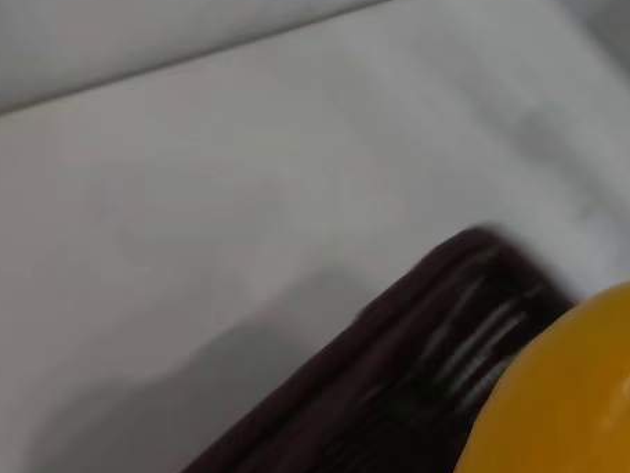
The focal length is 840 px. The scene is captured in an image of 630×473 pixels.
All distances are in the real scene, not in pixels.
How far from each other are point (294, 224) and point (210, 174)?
0.220 ft

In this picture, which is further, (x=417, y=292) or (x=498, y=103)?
(x=498, y=103)

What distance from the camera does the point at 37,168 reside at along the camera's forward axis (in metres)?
0.51

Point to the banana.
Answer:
(569, 454)

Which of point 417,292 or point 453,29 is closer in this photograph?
point 417,292

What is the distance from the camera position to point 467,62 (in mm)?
799

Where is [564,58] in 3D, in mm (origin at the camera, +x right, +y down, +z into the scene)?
(262, -187, 893)

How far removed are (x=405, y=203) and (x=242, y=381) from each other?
21.8 cm

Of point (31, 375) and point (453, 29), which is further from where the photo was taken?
point (453, 29)

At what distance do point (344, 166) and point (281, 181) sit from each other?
0.207 ft

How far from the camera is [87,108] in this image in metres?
0.55

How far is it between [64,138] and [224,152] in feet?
0.36

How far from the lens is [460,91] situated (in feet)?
2.52

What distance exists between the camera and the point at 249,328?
1.703ft

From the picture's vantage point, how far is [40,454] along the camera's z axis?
422mm

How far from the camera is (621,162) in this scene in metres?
0.83

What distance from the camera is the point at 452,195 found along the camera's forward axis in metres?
0.68

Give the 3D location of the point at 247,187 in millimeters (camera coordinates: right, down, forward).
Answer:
(-46, -34, 581)
